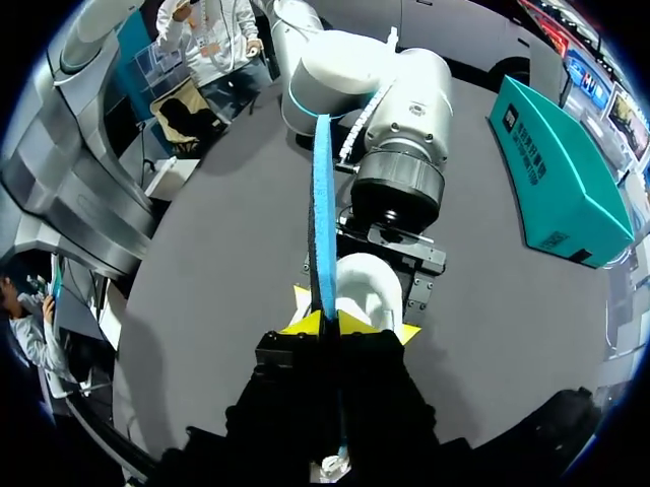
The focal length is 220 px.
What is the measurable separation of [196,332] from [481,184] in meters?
0.484

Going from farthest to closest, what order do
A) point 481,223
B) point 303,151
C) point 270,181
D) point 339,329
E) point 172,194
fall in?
point 172,194
point 303,151
point 270,181
point 481,223
point 339,329

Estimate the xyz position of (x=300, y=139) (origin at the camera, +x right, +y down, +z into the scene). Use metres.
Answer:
(-0.050, -0.173, 0.364)

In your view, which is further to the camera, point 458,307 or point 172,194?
point 172,194

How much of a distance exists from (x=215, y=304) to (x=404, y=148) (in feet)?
0.920

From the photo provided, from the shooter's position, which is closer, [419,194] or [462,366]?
[419,194]

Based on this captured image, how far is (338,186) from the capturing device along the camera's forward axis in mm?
307

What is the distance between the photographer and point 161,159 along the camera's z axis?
0.846 m

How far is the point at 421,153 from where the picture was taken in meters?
0.181

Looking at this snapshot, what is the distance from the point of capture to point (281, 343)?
81mm

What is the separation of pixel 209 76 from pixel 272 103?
760 mm

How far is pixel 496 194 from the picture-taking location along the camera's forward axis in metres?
0.274

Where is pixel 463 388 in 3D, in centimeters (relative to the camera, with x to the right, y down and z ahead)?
(15.6, 17.7, 16.2)

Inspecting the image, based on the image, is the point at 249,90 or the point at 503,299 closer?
the point at 503,299

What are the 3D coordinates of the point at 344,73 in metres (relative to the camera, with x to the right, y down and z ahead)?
(0.019, -0.177, 0.188)

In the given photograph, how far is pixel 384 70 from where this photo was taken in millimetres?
193

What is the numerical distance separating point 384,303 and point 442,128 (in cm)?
17.8

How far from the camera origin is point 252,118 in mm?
425

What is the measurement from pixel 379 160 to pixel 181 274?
0.990 feet

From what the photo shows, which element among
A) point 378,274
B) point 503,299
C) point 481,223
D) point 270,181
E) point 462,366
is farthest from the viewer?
point 270,181

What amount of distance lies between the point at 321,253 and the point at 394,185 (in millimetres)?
64

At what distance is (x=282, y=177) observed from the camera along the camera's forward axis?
0.324 m

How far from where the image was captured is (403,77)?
0.187 m
